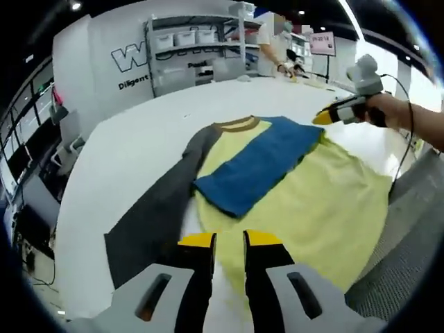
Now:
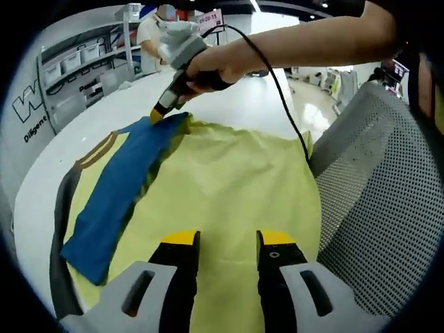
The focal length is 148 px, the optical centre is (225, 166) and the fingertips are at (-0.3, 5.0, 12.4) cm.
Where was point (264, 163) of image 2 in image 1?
[364, 182]
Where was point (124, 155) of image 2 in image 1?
[274, 138]
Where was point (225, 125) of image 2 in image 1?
[343, 148]
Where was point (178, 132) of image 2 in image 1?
[315, 140]
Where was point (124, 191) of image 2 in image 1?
[279, 162]
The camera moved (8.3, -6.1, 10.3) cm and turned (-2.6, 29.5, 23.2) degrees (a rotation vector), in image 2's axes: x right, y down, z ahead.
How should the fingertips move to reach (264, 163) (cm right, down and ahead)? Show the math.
Same point in image 1: (364, 182)
Lens distortion: too large to triangulate
Estimated depth ≈ 19.9 cm
Right of the camera ≈ 5.4 cm
Down from the camera ≈ -0.4 cm
From the fingertips = (right, down, depth) - fingertips = (5.4, -0.4, 19.9) - (-0.3, 5.0, 12.4) = (5.7, -5.4, 7.5) cm
Is that point where the fingertips would close? no
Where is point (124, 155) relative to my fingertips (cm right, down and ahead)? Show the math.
Same point in image 1: (274, 138)
Lens distortion: too large to triangulate
Estimated depth ≈ 21.2 cm
Right of the camera ≈ -17.5 cm
Down from the camera ≈ -1.8 cm
From the fingertips = (right, down, depth) - fingertips = (-17.5, -1.8, 21.2) - (-0.3, 5.0, 12.4) = (-17.2, -6.8, 8.8) cm
Is that point where the fingertips would close? no
